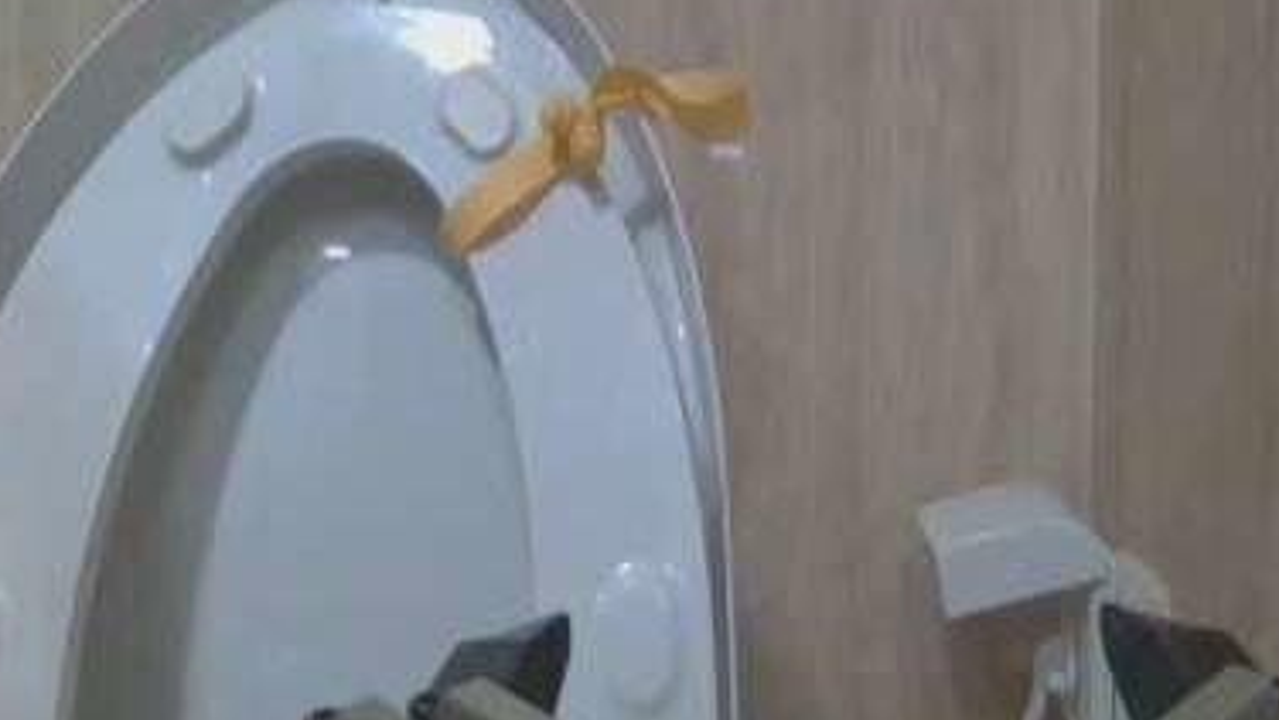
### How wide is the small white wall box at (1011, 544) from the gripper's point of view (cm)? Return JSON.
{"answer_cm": 10.7}

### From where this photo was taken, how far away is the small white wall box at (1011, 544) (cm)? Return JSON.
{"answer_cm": 72.2}

